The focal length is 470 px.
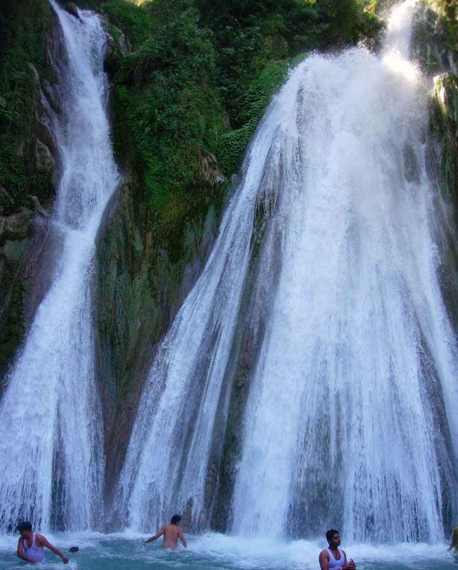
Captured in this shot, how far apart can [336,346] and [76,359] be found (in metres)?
6.34

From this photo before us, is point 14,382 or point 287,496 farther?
point 14,382

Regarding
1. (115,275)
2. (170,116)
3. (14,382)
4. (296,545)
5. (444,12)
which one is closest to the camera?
(296,545)

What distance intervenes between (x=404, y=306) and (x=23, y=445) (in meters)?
9.46

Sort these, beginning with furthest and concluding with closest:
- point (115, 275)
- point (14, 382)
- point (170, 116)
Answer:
point (170, 116) → point (115, 275) → point (14, 382)

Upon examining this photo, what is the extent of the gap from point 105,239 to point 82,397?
15.2 ft

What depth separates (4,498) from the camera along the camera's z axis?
9.69m

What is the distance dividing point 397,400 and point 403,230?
18.2ft

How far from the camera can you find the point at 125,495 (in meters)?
10.3

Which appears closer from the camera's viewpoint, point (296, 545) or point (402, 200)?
point (296, 545)

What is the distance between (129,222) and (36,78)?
21.2ft

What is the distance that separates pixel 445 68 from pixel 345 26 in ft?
18.7

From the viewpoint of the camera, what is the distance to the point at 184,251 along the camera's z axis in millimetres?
13625

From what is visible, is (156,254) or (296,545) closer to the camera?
(296,545)

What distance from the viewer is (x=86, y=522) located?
998 centimetres

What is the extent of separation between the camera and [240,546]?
344 inches

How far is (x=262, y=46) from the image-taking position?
19891 mm

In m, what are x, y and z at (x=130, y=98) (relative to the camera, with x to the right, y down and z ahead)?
(-3.49, -6.63, 16.69)

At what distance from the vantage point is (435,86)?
52.6ft

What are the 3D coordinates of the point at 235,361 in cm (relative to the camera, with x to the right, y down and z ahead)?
(15, 177, 1093)

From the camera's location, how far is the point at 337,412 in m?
10.0

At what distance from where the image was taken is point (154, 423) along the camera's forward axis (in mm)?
10914

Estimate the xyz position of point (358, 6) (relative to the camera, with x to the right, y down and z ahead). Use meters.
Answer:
(6.04, -12.96, 21.89)
